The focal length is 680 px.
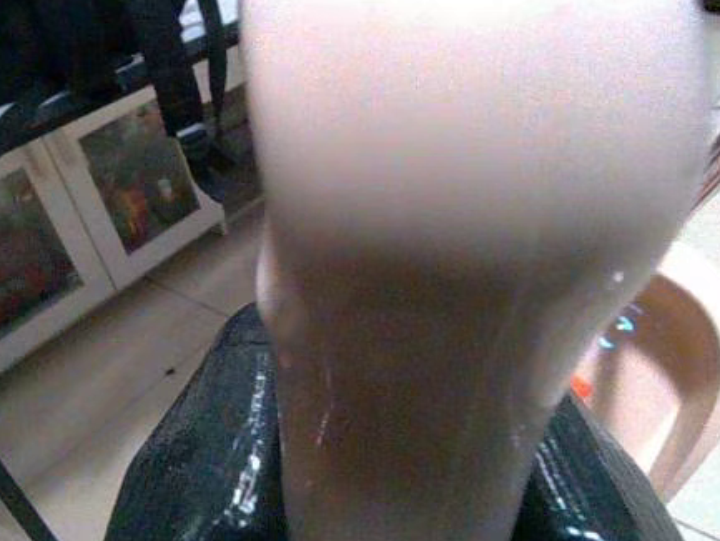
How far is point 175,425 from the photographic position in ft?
0.219

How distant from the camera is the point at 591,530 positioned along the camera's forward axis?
0.059 meters

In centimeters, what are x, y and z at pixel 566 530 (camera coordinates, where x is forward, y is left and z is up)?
(5.9, -1.8, -2.2)

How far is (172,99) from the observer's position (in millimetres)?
617

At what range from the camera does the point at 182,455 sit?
0.062 m

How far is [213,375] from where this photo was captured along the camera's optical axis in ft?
0.225

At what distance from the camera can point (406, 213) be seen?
47 millimetres

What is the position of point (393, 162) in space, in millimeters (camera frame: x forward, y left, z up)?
(46, -2, 7)

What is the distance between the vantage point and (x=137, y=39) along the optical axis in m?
0.590

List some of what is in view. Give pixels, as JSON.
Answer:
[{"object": "cap", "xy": [471, 180]}]

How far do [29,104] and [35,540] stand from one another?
0.509 meters

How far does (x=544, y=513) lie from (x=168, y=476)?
0.110 ft

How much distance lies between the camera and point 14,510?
2.466 feet

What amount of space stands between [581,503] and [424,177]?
34 millimetres
